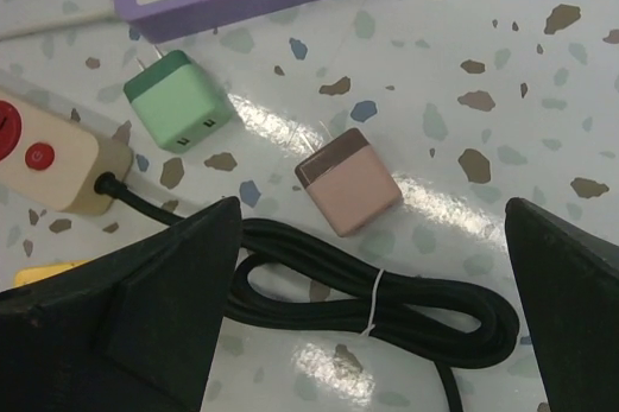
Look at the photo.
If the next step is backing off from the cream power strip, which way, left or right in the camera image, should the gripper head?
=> right
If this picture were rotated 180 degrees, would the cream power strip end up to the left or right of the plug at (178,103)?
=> right
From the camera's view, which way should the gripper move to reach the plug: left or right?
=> left
